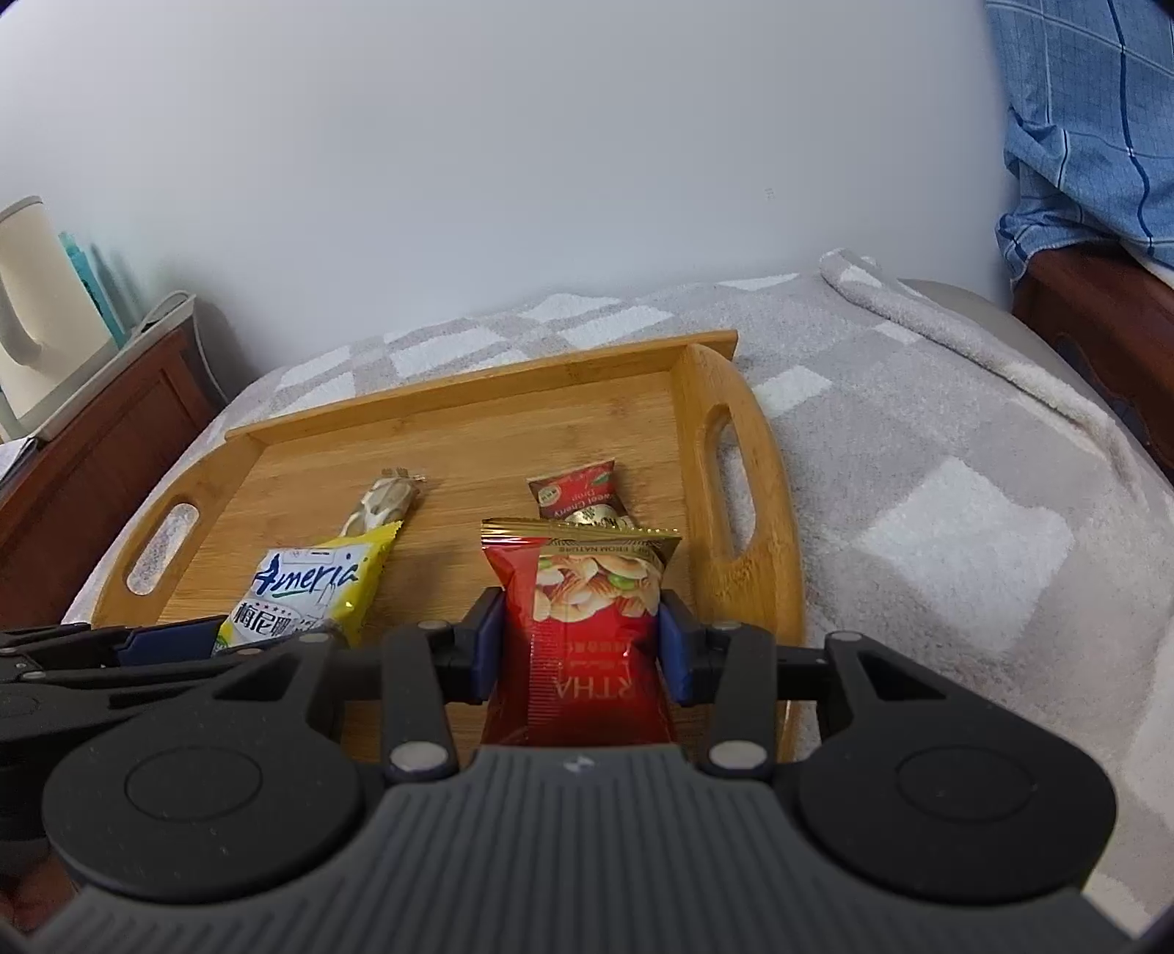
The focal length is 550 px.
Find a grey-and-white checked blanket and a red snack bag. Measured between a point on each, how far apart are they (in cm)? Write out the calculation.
Grey-and-white checked blanket: pixel (984, 525), depth: about 18.8 cm
Red snack bag: pixel (580, 494), depth: about 22.4 cm
Offset in the image plane: about 17.4 cm
Depth offset = 22.4 - 18.8 = 3.6 cm
Straight-line distance = sqrt(offset in the image plane^2 + depth offset^2) = sqrt(17.4^2 + 3.6^2) = 17.8 cm
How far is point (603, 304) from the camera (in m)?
0.48
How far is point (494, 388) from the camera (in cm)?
32.6
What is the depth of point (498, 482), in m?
0.27
